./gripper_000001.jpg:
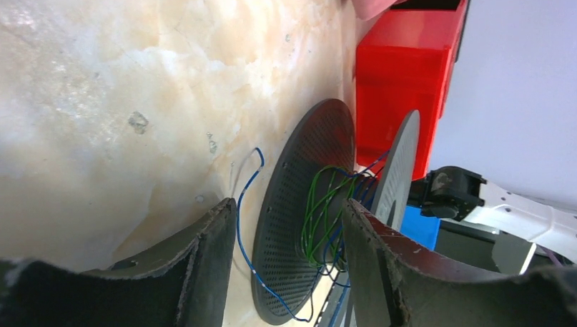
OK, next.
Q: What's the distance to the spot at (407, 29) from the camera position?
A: The camera is 286 mm from the spot at (407, 29).
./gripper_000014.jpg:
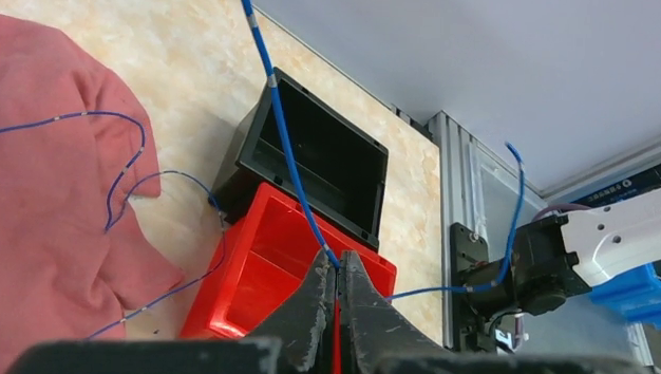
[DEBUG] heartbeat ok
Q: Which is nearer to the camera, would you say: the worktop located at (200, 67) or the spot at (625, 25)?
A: The worktop located at (200, 67) is nearer.
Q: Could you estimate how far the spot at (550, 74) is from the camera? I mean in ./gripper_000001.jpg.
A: Somewhere near 629 mm.
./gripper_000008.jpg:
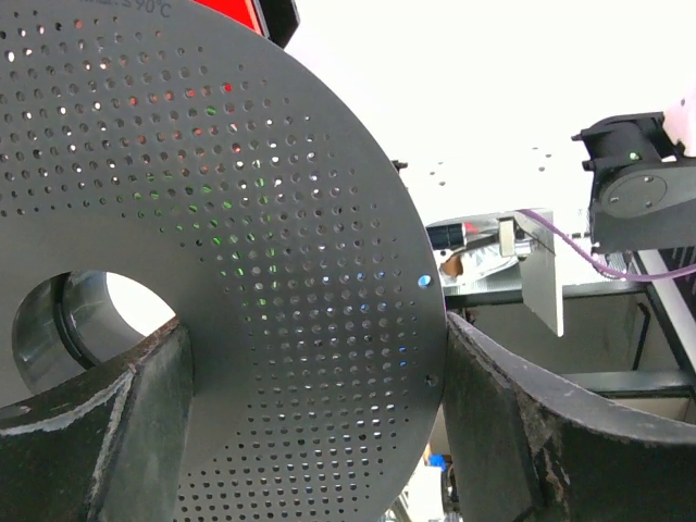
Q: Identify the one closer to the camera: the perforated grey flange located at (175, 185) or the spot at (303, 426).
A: The perforated grey flange located at (175, 185), it seems.
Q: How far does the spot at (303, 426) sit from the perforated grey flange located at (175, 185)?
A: Straight line: 78 mm.
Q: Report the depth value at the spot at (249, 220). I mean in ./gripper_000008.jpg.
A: I'd say 124 mm.
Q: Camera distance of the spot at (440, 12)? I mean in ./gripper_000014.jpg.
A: Close to 628 mm.
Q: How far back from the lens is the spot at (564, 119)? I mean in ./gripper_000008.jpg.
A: It's roughly 547 mm from the lens.
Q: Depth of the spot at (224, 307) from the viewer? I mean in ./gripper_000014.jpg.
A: Somewhere near 275 mm.
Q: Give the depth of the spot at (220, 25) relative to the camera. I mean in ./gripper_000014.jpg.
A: Around 511 mm.
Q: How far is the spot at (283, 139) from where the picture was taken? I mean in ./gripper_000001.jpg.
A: That's 196 mm.
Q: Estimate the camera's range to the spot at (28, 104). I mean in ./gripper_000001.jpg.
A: I'd say 76 mm.
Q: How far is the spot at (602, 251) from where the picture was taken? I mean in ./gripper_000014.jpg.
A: Depth: 427 mm.
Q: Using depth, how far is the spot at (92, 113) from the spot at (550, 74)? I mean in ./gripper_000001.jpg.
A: It's about 822 mm.
